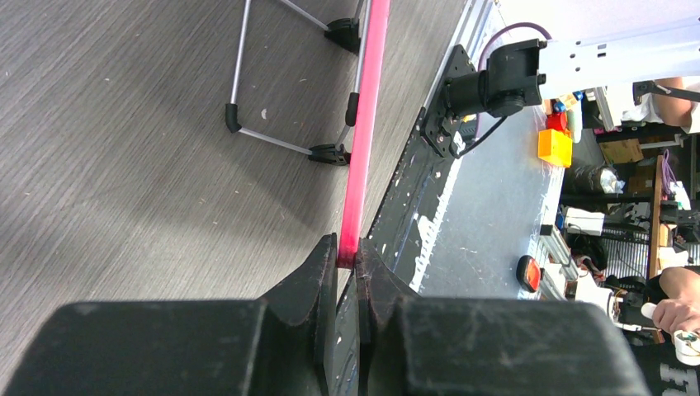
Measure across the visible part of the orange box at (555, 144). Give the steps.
True size ≈ 8.8 cm
Edge pixels: (555, 130), (555, 165)
Apparent size = 165 - 130 = 35 px
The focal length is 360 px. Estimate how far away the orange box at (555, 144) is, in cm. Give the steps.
Depth = focal length · true size / apparent size = 360 · 8.8 / 35 = 90.5 cm
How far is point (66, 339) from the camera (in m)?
0.033
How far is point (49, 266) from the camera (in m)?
0.239
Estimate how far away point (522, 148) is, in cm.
79.2
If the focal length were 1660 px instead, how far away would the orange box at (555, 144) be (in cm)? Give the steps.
Depth = focal length · true size / apparent size = 1660 · 8.8 / 35 = 417.4 cm
